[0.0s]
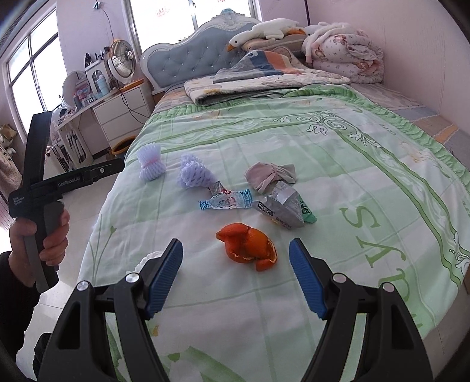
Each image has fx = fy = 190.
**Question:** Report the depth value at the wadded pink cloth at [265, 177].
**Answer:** 28.2 centimetres

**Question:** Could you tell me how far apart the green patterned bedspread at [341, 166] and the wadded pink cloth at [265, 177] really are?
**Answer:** 16.1 centimetres

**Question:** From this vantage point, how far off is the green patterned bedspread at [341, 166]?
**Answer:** 31.2 centimetres

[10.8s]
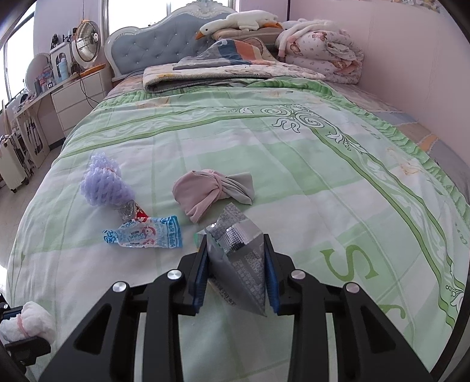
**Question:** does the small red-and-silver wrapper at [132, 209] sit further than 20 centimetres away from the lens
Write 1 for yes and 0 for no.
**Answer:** 0

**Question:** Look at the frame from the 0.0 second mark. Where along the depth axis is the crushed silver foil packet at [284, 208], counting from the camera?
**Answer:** 20.7 centimetres

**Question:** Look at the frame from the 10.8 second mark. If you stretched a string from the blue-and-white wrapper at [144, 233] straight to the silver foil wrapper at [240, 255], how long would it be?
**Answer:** 10.9 centimetres

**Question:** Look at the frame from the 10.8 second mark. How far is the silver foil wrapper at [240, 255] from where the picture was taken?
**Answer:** 8.9 centimetres

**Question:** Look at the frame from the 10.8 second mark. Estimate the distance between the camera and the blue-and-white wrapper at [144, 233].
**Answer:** 15.5 centimetres

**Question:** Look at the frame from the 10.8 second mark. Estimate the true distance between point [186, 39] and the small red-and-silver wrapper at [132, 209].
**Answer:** 189.9 centimetres

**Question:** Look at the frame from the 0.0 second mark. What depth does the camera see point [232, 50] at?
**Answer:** 151.5 centimetres

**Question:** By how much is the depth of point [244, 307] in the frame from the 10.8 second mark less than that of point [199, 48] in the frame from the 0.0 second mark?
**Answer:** 138.2 centimetres

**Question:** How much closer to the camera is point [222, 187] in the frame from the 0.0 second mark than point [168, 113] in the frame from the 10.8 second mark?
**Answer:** 9.9 centimetres

